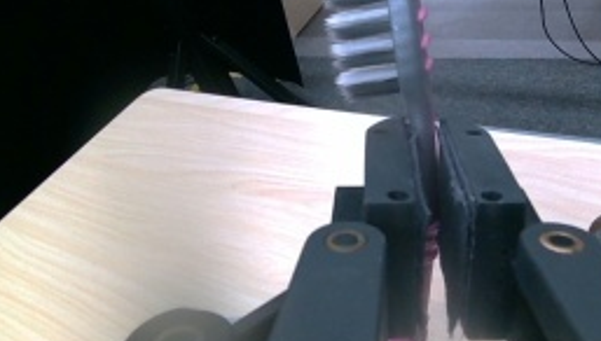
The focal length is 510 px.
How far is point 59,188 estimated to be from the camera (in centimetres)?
57.0

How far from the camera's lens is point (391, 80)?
9.2 cm

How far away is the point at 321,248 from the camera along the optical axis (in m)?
0.07

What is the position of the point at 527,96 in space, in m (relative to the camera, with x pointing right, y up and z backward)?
(0.618, 0.199, -1.303)

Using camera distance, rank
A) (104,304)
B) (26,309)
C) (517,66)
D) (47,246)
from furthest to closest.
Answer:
(517,66), (47,246), (26,309), (104,304)

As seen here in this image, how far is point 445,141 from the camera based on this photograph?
0.308 ft

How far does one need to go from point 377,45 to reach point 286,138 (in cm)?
40.7

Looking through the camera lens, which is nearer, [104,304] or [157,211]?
[104,304]

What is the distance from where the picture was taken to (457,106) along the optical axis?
1378 millimetres

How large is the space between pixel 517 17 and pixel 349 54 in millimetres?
1485

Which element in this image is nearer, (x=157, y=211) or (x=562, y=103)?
(x=157, y=211)

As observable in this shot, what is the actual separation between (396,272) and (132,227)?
1.428ft

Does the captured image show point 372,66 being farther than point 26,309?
No

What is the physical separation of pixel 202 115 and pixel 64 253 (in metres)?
0.19

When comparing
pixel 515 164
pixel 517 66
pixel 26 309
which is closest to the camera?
pixel 515 164

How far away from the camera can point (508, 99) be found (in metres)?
1.32

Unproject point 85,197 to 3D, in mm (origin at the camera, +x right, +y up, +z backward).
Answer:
(-208, -25, -541)

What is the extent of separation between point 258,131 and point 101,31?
36.88 inches

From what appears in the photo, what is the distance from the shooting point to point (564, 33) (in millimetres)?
1327

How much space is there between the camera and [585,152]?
363 millimetres

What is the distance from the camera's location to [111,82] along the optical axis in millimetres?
1350

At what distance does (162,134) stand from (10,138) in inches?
30.02

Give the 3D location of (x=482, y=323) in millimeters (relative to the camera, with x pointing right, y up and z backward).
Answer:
(29, -25, -80)
